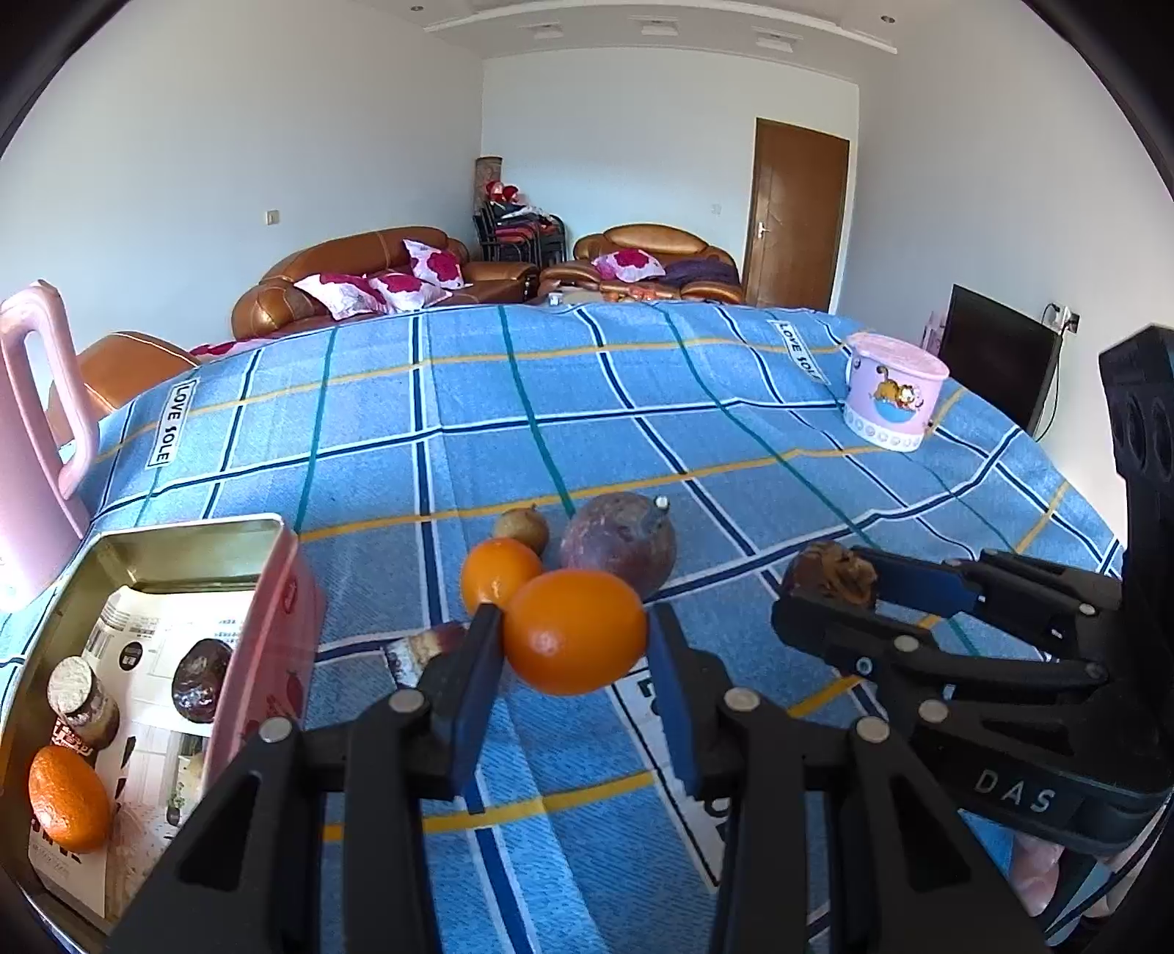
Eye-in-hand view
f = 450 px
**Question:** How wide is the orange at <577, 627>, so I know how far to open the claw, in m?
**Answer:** Somewhere near 0.037 m.

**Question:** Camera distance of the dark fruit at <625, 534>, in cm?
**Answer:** Approximately 17.0 cm.

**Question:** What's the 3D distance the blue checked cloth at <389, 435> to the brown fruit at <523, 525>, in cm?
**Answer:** It's about 14.4 cm.

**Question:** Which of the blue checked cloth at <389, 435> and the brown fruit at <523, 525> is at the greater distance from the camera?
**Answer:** That would be the blue checked cloth.

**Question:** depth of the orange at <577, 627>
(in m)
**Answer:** That's 0.107 m.

